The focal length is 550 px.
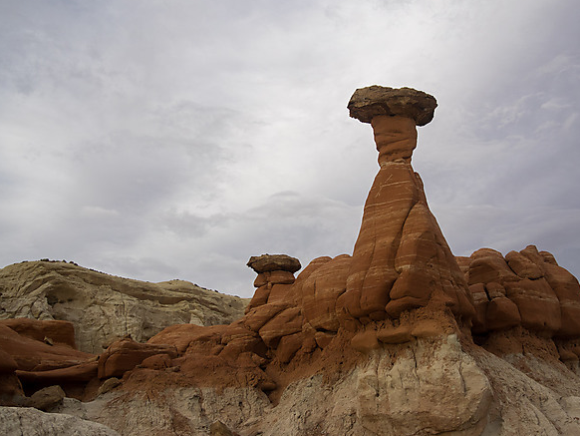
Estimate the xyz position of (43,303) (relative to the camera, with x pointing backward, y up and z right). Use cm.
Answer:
(-3885, -603, -1735)

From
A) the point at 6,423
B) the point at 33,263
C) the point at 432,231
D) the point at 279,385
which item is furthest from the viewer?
the point at 33,263

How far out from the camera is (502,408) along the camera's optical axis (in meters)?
17.5

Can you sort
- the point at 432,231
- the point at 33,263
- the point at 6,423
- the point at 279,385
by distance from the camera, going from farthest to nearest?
the point at 33,263 > the point at 279,385 > the point at 432,231 > the point at 6,423

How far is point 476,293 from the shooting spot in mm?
25066

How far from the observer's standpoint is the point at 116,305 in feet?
138

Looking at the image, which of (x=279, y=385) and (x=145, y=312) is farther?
(x=145, y=312)

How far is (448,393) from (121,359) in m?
14.3

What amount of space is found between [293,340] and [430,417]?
9.43 meters

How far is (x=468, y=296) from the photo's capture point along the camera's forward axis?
851 inches

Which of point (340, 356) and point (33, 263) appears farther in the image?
point (33, 263)

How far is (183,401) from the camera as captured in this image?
23.1m

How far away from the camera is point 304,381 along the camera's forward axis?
23566mm

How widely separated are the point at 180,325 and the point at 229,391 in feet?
26.6

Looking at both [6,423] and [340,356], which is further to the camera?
[340,356]

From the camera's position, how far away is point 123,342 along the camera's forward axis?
81.4 feet

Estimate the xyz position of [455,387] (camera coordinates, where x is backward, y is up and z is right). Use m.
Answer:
(-16.87, -5.19, 5.09)

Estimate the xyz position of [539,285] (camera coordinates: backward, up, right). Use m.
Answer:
(-25.39, -3.13, 11.54)

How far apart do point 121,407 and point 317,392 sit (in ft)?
26.0

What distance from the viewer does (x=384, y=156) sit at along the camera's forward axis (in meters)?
24.0

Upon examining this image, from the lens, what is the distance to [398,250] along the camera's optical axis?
20682 mm

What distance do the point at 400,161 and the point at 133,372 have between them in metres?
14.8

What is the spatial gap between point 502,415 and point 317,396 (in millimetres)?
7461
